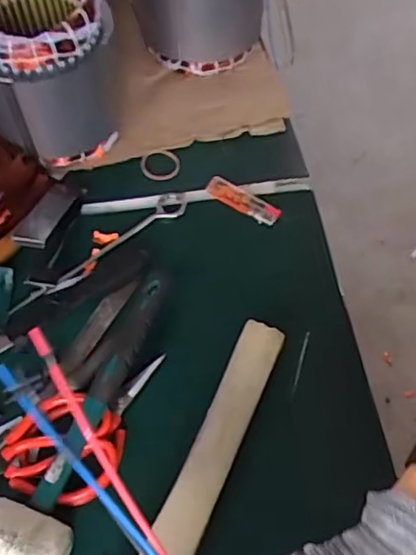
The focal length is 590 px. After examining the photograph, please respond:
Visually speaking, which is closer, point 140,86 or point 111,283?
point 111,283

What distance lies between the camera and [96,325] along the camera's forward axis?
583 mm

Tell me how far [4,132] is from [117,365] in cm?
29.2

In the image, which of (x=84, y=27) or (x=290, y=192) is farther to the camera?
(x=290, y=192)

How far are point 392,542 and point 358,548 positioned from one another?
1.6cm

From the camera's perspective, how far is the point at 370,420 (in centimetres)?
67.0

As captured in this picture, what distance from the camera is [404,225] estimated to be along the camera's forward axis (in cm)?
150.5

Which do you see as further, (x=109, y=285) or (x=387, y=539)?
(x=109, y=285)

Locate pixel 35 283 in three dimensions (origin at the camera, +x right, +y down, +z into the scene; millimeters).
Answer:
(-172, 6, 596)

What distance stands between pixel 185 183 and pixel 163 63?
180mm

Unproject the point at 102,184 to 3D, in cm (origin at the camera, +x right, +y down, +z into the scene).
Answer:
(-11.9, -10.3, 67.9)

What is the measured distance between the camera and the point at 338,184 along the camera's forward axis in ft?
5.111

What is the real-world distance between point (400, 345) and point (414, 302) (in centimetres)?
11.6

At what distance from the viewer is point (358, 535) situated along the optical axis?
28.5 centimetres

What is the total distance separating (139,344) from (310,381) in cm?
20.0

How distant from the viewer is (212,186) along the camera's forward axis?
2.187 ft

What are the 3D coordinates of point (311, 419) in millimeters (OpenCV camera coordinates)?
(116, 159, 647)

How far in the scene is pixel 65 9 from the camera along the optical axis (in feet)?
2.066

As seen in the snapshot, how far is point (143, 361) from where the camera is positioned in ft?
1.811

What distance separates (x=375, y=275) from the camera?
148.1cm

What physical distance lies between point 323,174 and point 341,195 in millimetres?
70

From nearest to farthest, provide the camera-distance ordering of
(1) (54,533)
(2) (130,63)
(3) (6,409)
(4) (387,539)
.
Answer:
(4) (387,539) < (1) (54,533) < (3) (6,409) < (2) (130,63)

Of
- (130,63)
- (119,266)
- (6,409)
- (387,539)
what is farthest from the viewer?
(130,63)
